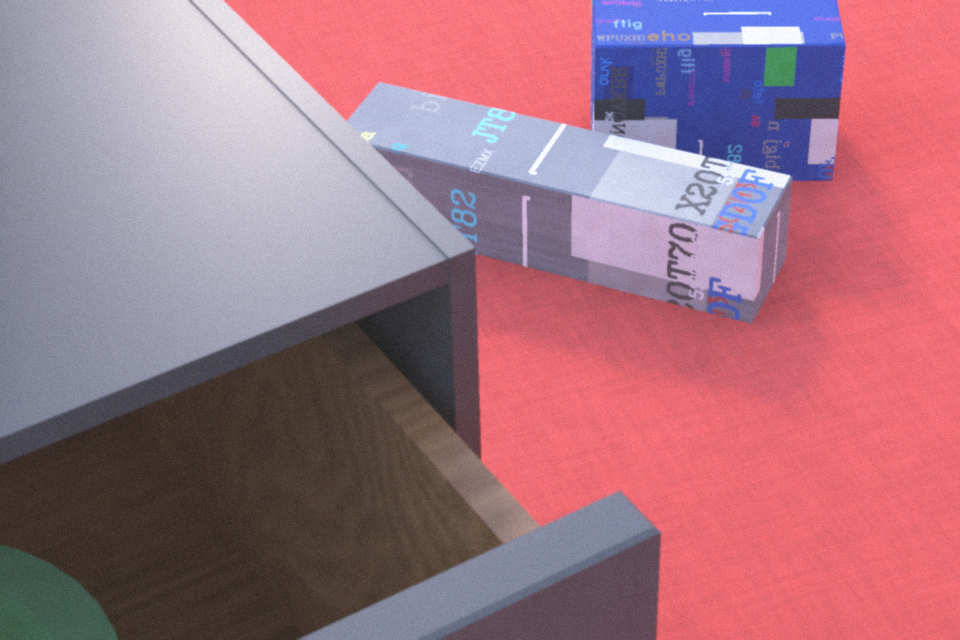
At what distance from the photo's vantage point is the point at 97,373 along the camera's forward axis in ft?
1.266

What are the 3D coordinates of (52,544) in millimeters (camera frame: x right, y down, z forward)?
(-109, 57, 562)

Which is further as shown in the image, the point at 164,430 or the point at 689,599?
the point at 689,599

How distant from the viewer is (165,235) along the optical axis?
1.364ft

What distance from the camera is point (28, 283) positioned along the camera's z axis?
1.331 feet

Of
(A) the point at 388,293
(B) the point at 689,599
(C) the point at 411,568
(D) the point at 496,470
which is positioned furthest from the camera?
(D) the point at 496,470

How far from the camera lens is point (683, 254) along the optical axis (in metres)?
0.863

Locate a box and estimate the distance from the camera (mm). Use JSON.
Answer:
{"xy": [722, 79], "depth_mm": 909}

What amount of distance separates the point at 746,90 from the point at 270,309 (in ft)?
1.783

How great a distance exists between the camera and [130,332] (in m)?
0.394

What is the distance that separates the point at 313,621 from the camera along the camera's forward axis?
1.718 ft

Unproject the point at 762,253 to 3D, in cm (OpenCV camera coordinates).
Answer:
(11.0, -2.6, 85.6)

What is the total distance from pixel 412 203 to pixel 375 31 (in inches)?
24.88

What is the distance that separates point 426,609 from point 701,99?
1.934 ft

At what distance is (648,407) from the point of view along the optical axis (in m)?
0.835

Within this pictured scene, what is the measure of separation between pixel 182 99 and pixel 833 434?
1.401 feet

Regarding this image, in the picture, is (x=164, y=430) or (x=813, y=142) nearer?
(x=164, y=430)

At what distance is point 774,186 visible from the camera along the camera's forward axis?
2.846 ft
